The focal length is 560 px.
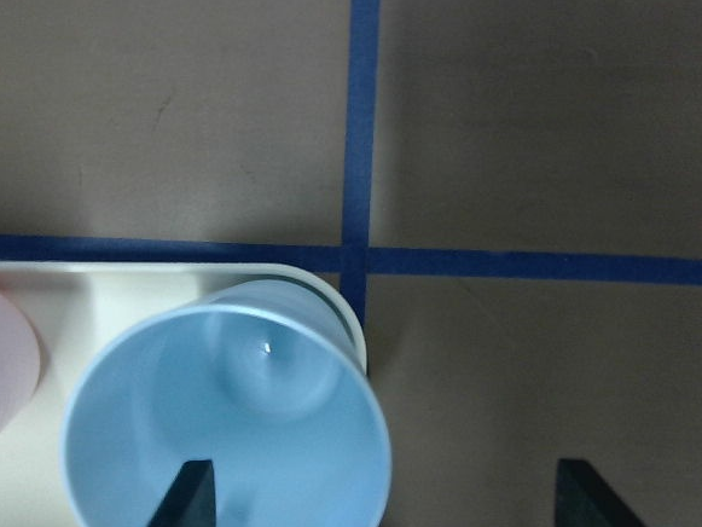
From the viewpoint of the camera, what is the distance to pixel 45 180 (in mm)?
201

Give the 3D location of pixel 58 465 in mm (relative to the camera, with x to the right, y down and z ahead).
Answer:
(-116, 80, 219)

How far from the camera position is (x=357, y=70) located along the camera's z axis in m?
0.196

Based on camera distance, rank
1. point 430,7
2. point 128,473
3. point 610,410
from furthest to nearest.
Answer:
point 610,410 → point 430,7 → point 128,473

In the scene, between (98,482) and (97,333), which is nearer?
(98,482)

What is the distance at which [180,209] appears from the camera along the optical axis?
0.204 m

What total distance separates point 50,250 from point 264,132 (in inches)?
3.57

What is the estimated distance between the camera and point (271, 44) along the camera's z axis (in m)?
0.194

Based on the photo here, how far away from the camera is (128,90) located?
19.6 centimetres

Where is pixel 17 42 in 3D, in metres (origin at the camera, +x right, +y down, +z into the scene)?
(-0.115, -0.076, 0.193)

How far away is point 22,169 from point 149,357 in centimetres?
8.9

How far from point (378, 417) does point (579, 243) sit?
110mm

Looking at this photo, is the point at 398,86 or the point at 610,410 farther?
the point at 610,410

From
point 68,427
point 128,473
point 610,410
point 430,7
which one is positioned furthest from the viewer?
point 610,410

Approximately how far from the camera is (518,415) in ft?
0.715

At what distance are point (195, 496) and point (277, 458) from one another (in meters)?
0.066

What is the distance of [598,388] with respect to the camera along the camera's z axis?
0.709 feet

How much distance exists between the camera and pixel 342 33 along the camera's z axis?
0.634ft

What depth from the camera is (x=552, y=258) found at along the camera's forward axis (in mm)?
207

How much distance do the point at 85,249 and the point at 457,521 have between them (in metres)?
0.180

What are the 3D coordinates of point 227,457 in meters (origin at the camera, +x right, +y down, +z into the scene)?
(-0.042, 0.065, 0.188)

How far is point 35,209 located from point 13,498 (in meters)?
0.117

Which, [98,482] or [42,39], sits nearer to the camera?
[98,482]
